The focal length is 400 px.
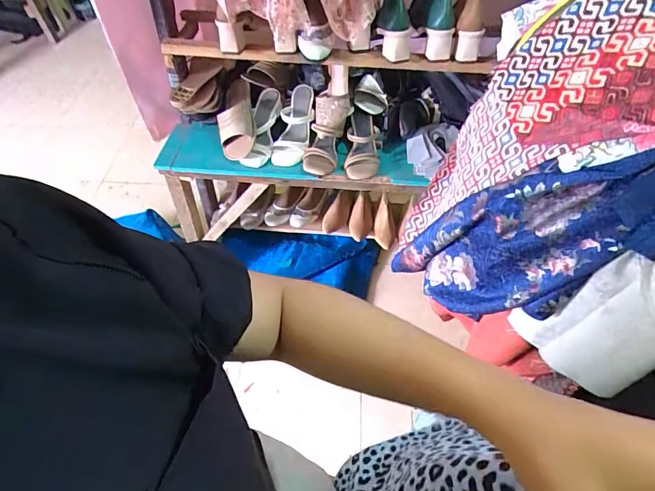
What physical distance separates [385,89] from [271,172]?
411 mm

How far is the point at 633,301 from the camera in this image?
1.824 ft

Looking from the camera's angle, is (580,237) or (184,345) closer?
(184,345)

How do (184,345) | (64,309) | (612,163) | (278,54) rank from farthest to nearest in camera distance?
1. (278,54)
2. (612,163)
3. (184,345)
4. (64,309)

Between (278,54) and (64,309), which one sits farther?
(278,54)

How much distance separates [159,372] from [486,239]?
58.0cm

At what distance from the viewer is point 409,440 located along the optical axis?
0.699 meters

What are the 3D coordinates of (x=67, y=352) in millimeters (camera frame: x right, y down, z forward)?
(-121, 50, 187)

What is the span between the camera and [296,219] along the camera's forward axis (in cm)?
142.1

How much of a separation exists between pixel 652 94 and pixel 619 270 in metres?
0.238

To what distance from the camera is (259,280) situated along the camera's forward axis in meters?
0.343

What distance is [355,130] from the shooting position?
1082mm

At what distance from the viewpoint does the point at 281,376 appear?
4.430ft

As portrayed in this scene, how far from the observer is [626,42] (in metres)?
0.566

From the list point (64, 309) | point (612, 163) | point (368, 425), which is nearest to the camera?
point (64, 309)

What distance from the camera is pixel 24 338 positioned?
178 mm

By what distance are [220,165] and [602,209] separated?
855 millimetres

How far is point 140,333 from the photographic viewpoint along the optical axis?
0.212 meters

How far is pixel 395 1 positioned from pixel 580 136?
46.0 cm

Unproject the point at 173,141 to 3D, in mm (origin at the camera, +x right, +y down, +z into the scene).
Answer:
(-441, -297, 1147)

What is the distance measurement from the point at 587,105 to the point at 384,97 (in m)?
0.563

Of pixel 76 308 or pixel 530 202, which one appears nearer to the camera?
pixel 76 308

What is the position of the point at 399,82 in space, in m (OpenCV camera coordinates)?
(0.196, -0.443, 1.090)
